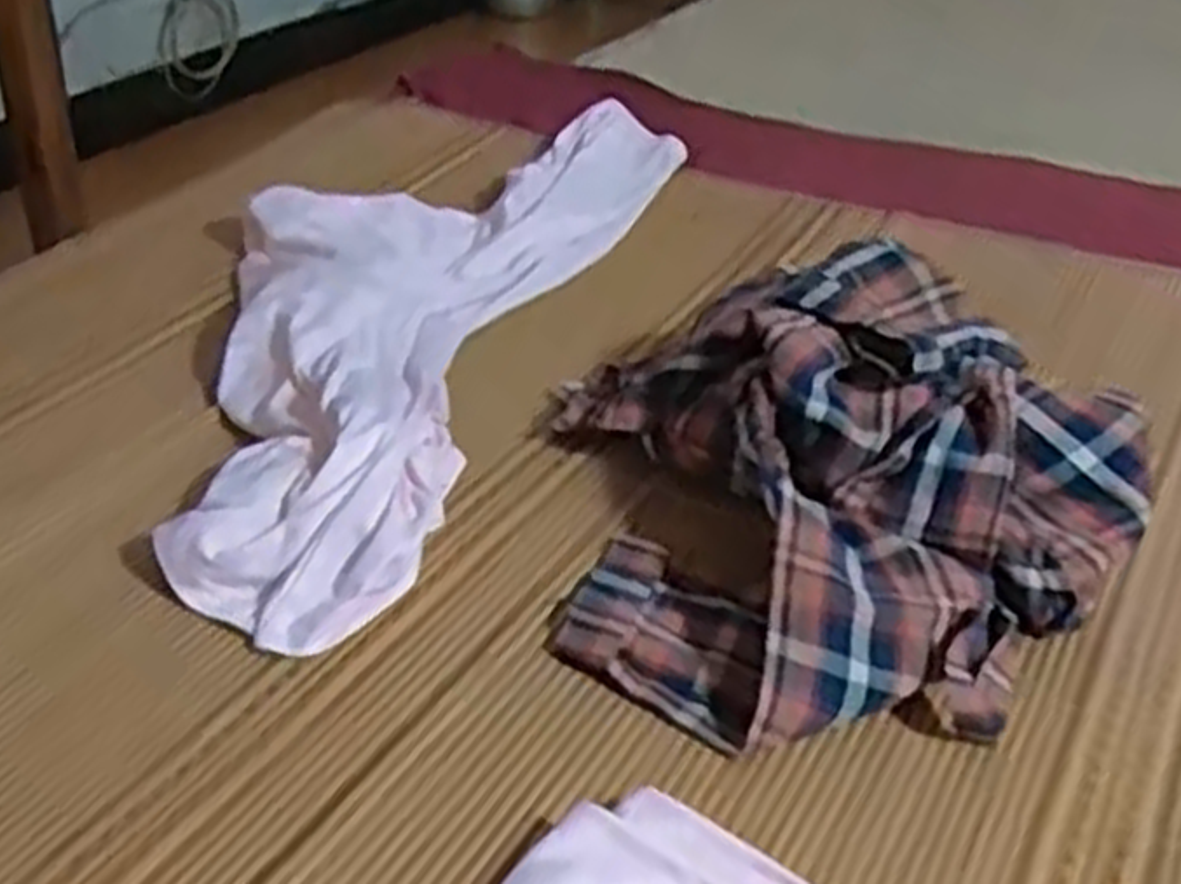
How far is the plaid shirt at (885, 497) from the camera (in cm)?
75.2
